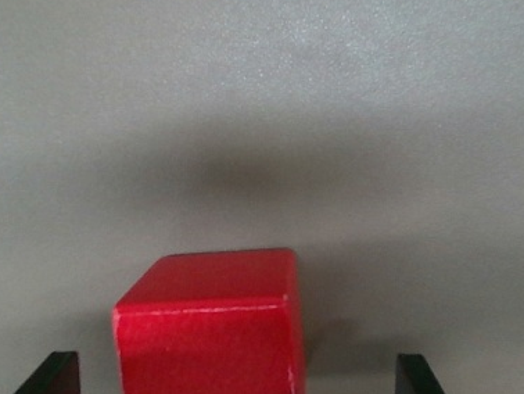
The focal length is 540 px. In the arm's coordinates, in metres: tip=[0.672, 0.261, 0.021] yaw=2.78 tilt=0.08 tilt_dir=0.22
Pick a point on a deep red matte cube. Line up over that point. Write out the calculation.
Deep red matte cube: pixel (210, 357)
Spot straight below the gripper: (239, 366)
Error right in the picture ≈ -0.006 m
Error up in the picture ≈ 0.011 m
Picture right, in the arm's axes = (cos(yaw), sin(yaw)) = (cos(2.78), sin(2.78)) = (-0.935, 0.354)
Picture up, in the arm's axes = (-sin(yaw), cos(yaw)) = (-0.354, -0.935)
Move = error right * picture right + error up * picture up = -0.006 * (-0.935, 0.354) + 0.011 * (-0.354, -0.935) = (0.002, -0.012) m
Target = tip + move = (0.672, 0.261) + (0.002, -0.012) = (0.674, 0.249) m
Distance to move = sqrt(0.002^2 + (-0.012)^2) = 0.012 m
Lined up already (within 0.02 m)? 0.012 < 0.02, so yes
